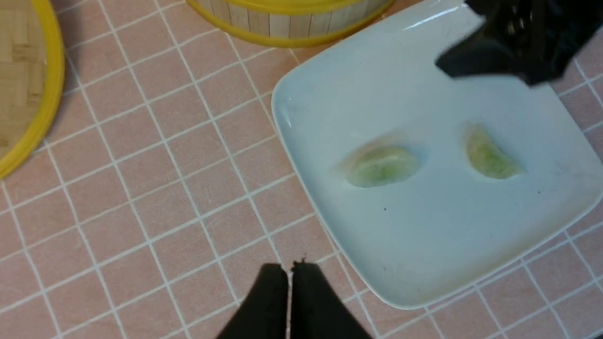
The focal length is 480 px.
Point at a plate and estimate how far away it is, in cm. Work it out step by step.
Location: (428, 230)
Opposite edges: (361, 32), (506, 264)
Span in the image = sqrt((506 - 361)^2 + (264 - 32)^2) = 274 px
Actual span ≈ 24.0 cm
Distance from the camera = focal length * actual span / span in the image = 480 * 24.0 / 274 = 42.0 cm
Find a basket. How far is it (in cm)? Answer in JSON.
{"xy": [279, 14], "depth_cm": 39.4}
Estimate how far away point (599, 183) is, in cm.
41.5
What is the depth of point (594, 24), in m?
0.262
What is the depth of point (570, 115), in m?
0.429
